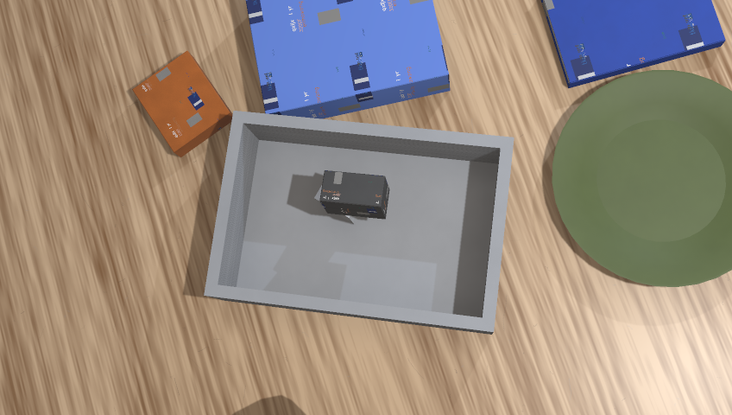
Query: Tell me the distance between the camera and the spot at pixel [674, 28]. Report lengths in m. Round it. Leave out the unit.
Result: 0.94
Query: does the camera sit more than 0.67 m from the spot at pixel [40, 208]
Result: yep
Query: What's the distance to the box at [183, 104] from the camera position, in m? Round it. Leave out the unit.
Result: 0.99
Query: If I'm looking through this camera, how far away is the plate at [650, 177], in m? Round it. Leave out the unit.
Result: 0.93
